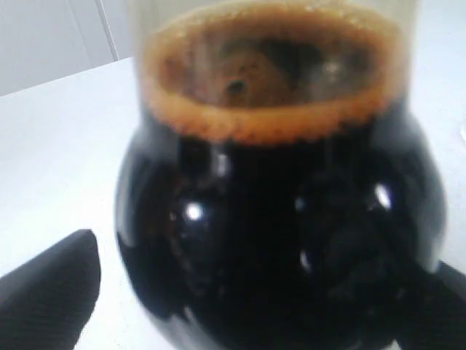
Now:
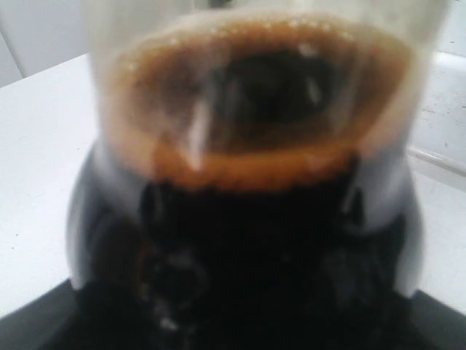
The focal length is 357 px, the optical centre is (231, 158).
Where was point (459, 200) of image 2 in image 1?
out of view
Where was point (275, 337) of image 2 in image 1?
on the gripper
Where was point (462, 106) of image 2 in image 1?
out of view
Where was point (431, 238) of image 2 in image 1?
out of view
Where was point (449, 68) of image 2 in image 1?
out of view
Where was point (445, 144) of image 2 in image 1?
out of view
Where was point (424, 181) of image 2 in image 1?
out of view
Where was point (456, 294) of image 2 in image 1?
out of view
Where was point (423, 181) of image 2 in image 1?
out of view
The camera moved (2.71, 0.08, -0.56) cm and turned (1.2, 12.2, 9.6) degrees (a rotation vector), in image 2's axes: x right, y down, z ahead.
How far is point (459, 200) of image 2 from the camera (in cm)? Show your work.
Match in image 1: out of view, so can't triangulate
Estimated depth: about 27.1 cm
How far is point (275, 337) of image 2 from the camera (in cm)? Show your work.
Match in image 1: it moves with the camera, so can't triangulate
Estimated depth: about 6.2 cm
